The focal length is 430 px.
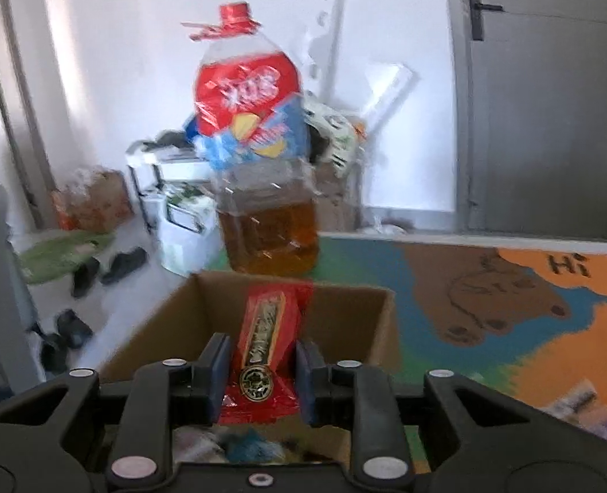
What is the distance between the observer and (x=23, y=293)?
1391mm

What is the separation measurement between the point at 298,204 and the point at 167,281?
1.576m

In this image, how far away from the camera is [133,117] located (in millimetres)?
2245

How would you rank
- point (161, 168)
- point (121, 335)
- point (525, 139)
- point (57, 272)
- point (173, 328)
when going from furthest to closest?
1. point (161, 168)
2. point (57, 272)
3. point (525, 139)
4. point (121, 335)
5. point (173, 328)

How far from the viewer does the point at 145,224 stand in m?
2.336

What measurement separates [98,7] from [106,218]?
127.4cm

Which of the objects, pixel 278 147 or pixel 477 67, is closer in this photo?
pixel 278 147

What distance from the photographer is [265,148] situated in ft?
1.352

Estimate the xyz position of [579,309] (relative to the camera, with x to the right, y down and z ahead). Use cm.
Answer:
(28.9, 6.5, 37.4)

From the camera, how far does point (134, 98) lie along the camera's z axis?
7.148ft

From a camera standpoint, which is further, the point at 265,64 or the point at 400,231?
the point at 400,231

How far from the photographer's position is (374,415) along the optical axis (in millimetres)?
76

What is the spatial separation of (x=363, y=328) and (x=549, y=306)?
9.21 inches

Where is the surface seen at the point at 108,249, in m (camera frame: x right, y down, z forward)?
(-1.081, 0.016, 2.206)

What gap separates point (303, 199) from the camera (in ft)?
1.482

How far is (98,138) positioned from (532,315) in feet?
8.595

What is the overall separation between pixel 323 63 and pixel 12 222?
237.4cm

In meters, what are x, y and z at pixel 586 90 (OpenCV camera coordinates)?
(1.258, -0.668, 1.486)

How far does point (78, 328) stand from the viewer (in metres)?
1.518

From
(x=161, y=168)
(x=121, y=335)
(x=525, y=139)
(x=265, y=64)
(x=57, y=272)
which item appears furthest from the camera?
(x=161, y=168)

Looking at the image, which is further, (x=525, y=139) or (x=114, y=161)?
(x=114, y=161)

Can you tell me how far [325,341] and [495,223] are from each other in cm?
188.6

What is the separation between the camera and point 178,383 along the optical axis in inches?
3.75
